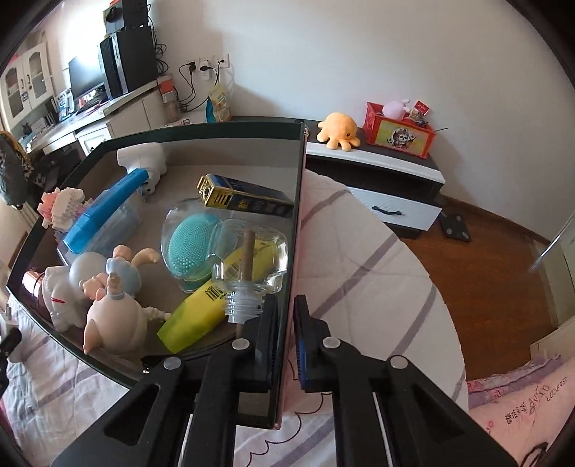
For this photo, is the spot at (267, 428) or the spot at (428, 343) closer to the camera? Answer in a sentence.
The spot at (267, 428) is nearer the lens.
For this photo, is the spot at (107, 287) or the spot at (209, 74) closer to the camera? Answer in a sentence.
The spot at (107, 287) is nearer the lens.
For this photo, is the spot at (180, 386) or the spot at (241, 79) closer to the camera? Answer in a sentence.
The spot at (180, 386) is nearer the lens.
